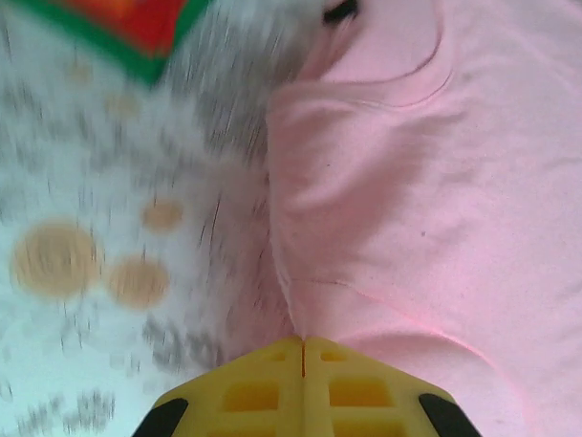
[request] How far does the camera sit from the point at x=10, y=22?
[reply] 20.1 centimeters
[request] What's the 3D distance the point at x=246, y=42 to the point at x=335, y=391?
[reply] 23.9 centimeters
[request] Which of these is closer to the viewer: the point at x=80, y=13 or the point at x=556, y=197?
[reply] the point at x=80, y=13
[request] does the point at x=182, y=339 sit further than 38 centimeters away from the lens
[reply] no
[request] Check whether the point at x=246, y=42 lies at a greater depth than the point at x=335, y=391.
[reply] yes
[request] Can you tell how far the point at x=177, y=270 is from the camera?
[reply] 20.9 centimeters
